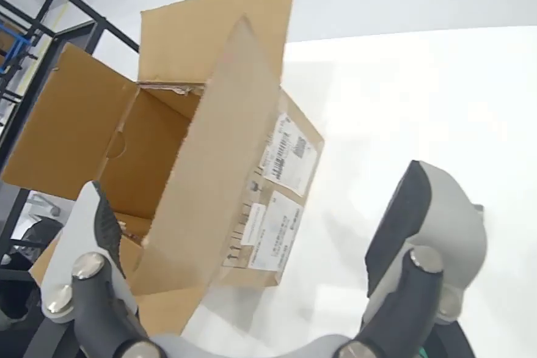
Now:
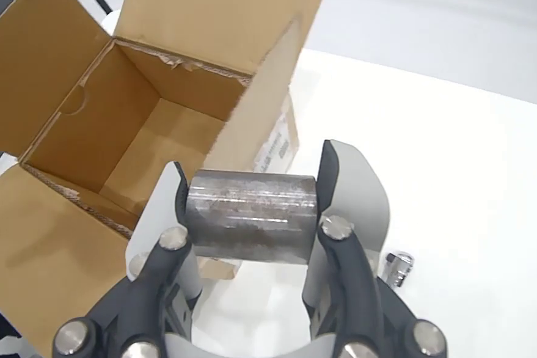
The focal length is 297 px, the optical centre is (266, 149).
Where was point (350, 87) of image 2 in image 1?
[368, 67]
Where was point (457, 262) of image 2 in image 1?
[525, 240]
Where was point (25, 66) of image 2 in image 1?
[70, 126]
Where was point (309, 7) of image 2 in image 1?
[281, 3]
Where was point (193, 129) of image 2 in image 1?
hidden
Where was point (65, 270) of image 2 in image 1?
hidden
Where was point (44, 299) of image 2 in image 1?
hidden
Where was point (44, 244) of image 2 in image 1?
hidden
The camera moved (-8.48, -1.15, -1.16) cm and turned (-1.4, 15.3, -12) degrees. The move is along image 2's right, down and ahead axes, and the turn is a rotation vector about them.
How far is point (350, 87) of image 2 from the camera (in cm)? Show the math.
Same point in image 1: (368, 67)
Lens distortion: small
Without the rotation = (368, 67) rotated by (1.4, -15.3, 12) degrees = (300, 78)
Shift in x = 300 − 350 = -50 px
Pixels from centre = 300 − 266 = 34 px
Depth = (focal length × move right − pixels from centre × move ahead) ÷ shift = (297 × (-8.48) − 34 × (-1.16)) ÷ (-50) = (-2518.56 − (-39.44)) ÷ (-50) = -2479.12 ÷ (-50) = 49.6 cm
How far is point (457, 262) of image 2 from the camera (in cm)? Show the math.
Same point in image 1: (525, 240)
Lens distortion: too large to triangulate
Depth ≈ 37.6 cm
